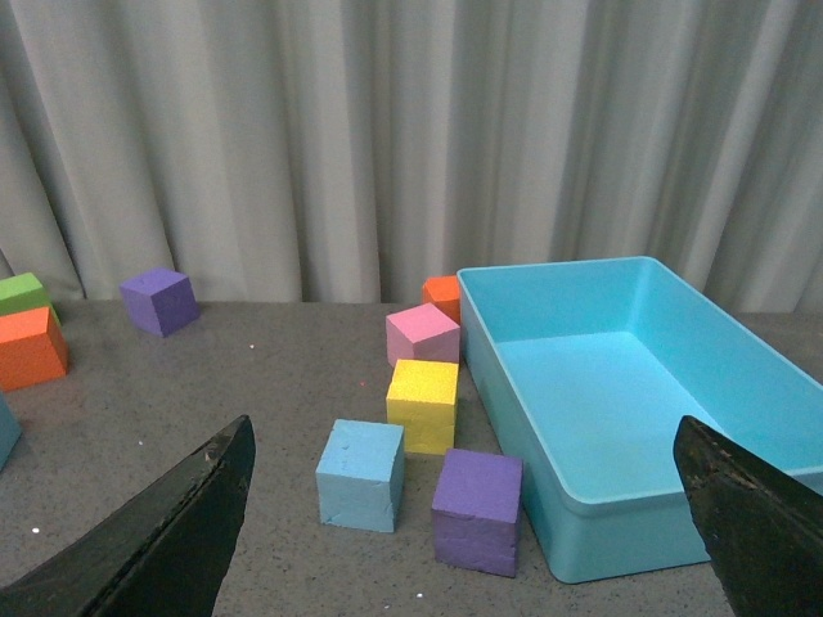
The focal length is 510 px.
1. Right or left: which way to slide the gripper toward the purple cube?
right
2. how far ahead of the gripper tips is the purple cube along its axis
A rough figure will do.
about 15 cm
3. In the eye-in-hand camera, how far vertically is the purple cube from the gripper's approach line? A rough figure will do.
21 cm down
